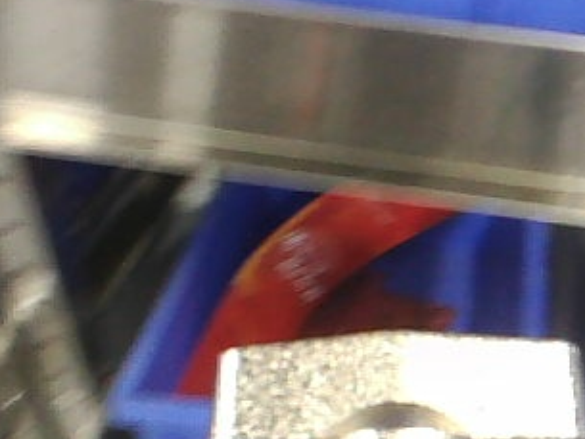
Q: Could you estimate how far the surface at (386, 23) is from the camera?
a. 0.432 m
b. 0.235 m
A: a. 0.432 m
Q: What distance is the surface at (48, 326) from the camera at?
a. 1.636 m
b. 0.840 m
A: b. 0.840 m
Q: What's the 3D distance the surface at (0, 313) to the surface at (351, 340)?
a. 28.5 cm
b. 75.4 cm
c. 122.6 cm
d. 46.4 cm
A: b. 75.4 cm
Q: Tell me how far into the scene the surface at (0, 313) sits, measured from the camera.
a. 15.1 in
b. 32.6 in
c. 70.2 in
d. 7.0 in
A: b. 32.6 in
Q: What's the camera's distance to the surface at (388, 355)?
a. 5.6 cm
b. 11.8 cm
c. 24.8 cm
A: b. 11.8 cm
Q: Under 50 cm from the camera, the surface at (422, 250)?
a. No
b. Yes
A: a. No
